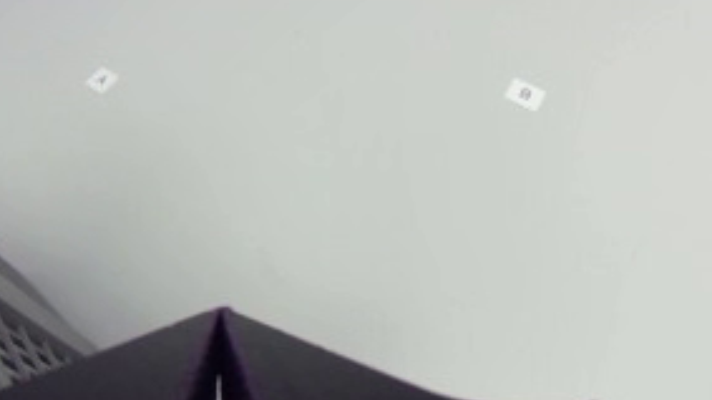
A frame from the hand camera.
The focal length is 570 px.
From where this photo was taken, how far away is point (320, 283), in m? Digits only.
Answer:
0.234
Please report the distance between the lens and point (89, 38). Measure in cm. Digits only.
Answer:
32.6
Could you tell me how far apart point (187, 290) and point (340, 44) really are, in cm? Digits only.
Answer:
15.5
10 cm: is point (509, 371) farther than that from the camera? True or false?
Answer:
True.
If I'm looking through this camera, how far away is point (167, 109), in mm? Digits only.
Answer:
288
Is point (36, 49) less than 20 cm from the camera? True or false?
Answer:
False.
